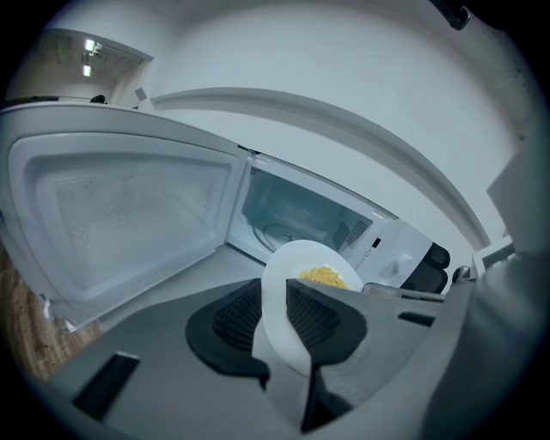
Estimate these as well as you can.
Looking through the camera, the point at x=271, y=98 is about 76.6 cm away.
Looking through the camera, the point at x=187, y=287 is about 19.8 cm away.
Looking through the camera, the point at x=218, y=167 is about 19.8 cm away.
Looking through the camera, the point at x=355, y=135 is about 73.0 cm away.
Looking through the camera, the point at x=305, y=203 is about 51.1 cm away.
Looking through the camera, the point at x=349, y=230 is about 32.5 cm away.
